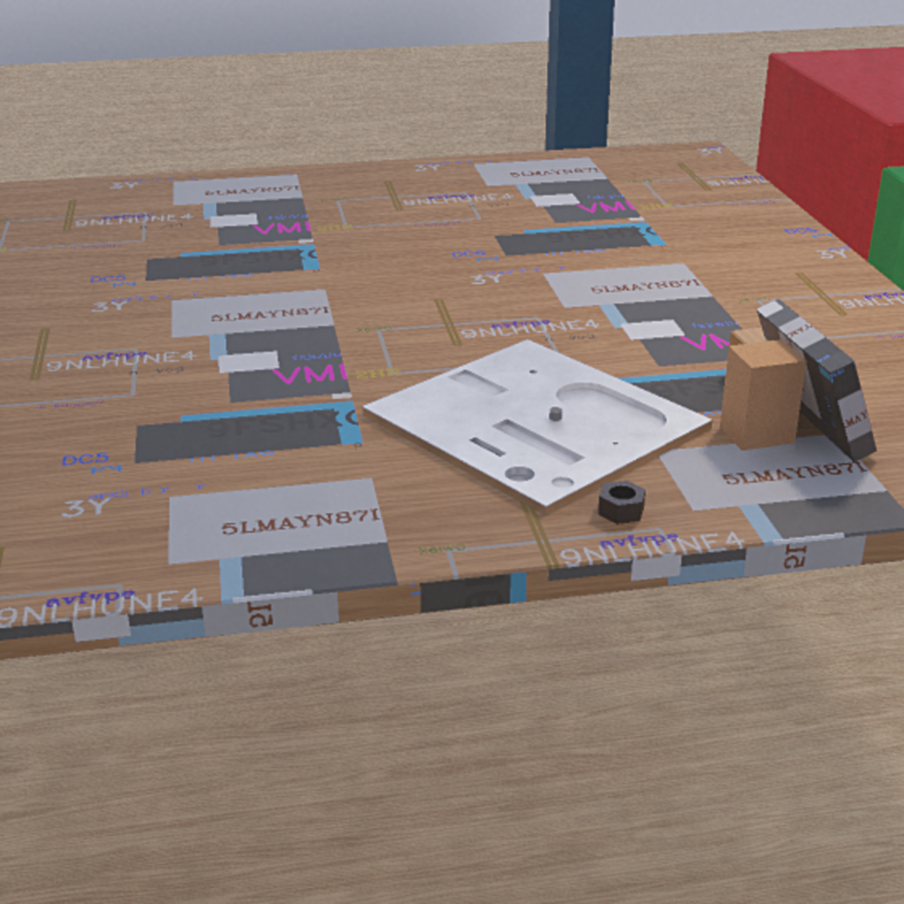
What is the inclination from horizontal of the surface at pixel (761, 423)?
90°
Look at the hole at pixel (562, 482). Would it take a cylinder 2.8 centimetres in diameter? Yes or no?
no
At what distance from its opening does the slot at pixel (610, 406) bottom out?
0.6 centimetres
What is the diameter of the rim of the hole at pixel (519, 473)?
2.4 centimetres
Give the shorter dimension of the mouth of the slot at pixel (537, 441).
1.9 centimetres
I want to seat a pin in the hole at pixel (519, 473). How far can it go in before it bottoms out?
0.7 centimetres
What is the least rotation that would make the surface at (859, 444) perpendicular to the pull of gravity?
89°
